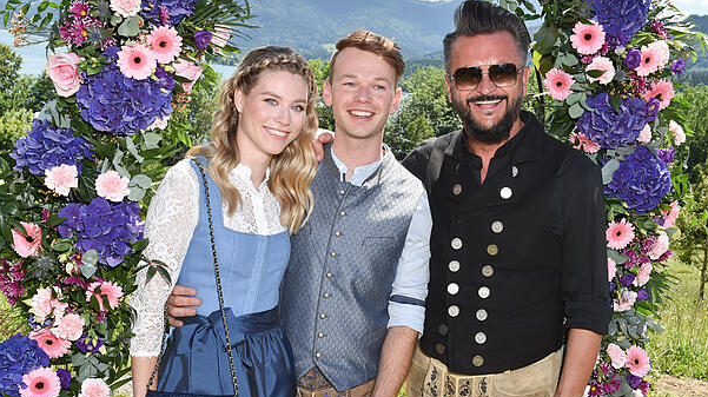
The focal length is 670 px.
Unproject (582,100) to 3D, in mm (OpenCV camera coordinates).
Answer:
(1339, -573, 3906)

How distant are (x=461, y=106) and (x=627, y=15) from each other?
1.21 meters

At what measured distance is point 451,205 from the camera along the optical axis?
11.4 feet

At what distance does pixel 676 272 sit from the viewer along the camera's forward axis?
3412 centimetres

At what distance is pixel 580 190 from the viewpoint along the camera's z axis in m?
3.28

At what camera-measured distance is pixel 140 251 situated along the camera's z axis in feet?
10.5

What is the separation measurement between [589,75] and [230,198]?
7.29 ft

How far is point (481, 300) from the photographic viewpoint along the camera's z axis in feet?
10.8

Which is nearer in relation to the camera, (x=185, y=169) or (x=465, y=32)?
(x=185, y=169)

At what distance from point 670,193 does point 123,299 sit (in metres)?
3.24

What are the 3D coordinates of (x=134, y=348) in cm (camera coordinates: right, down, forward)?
(-94, 64, 287)

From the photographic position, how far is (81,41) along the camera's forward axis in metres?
3.29

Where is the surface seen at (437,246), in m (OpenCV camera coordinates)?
(0.44, 0.25, 3.48)

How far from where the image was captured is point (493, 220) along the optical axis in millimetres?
3343

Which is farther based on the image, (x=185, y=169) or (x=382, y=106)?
(x=382, y=106)

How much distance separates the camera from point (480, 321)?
330cm

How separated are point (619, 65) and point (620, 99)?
221 millimetres

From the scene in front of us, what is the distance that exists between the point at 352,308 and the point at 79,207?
1435 mm

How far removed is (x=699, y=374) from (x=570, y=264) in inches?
272

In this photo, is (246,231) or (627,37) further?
(627,37)

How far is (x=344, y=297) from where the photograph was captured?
11.1ft
